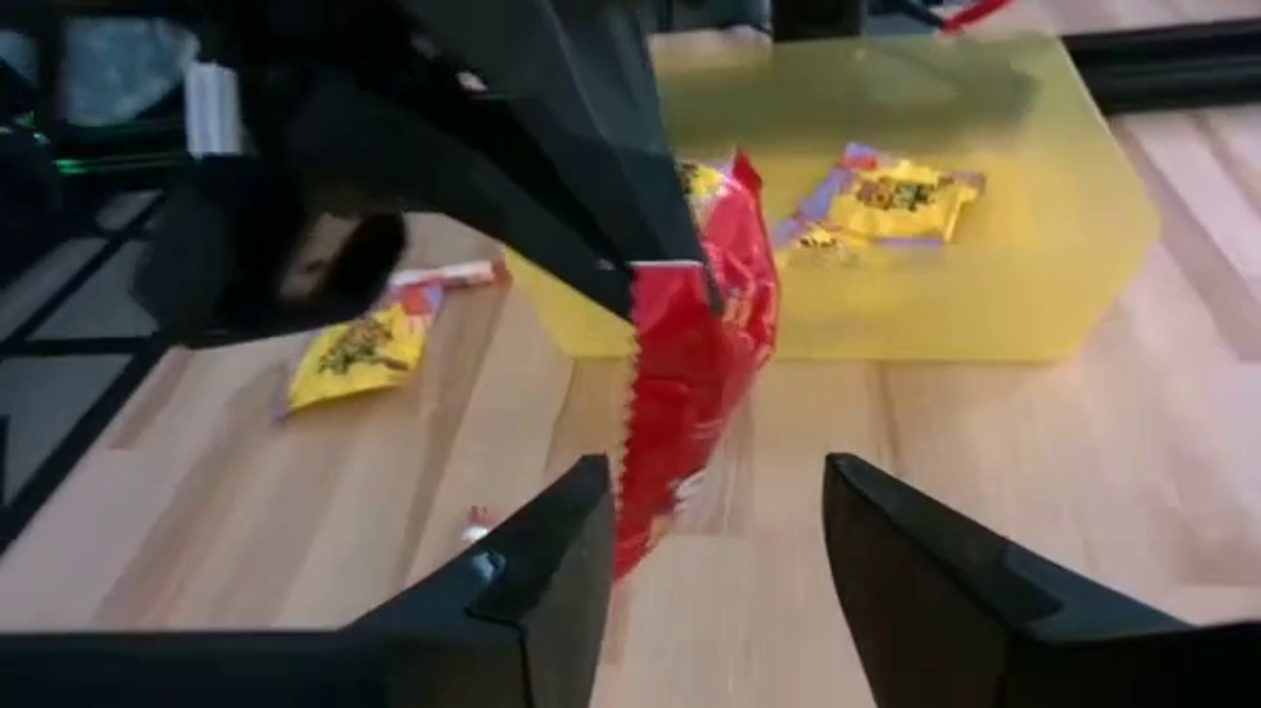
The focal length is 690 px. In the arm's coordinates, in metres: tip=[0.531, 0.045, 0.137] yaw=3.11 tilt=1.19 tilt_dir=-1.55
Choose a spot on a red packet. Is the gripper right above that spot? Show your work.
Red packet: pixel (704, 350)
Spot straight below the gripper: below the picture
Gap right in the picture ≈ -0.004 m
Gap up in the picture ≈ 0.019 m
Picture right, in the arm's axes = (cos(yaw), sin(yaw)) = (cos(3.11), sin(3.11)) = (-1.000, 0.032)
Picture up, in the arm's axes = (-sin(yaw), cos(yaw)) = (-0.032, -1.000)
Move = gap right × picture right + gap up × picture up = -0.004 × (-1.000, 0.032) + 0.019 × (-0.032, -1.000) = (0.003, -0.019) m
Target = tip + move = (0.531, 0.045) + (0.003, -0.019) = (0.534, 0.026) m
Distance to move = √(0.003² + (-0.019)²) = 0.019 m
Lined up (within 0.02 m)? 0.019 < 0.02, so yes
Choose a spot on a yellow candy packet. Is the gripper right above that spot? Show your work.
Yellow candy packet: pixel (363, 355)
Spot straight below the gripper: below the picture
Gap right in the picture ≈ -0.175 m
Gap up in the picture ≈ 0.181 m
Picture right, in the arm's axes = (cos(yaw), sin(yaw)) = (cos(3.11), sin(3.11)) = (-1.000, 0.032)
Picture up, in the arm's axes = (-sin(yaw), cos(yaw)) = (-0.032, -1.000)
Move = gap right × picture right + gap up × picture up = -0.175 × (-1.000, 0.032) + 0.181 × (-0.032, -1.000) = (0.169, -0.187) m
Target = tip + move = (0.531, 0.045) + (0.169, -0.187) = (0.700, -0.142) m
Distance to move = √(0.169² + (-0.187)²) = 0.252 m
Lined up (within 0.02 m)? 0.252 ≥ 0.02, so no
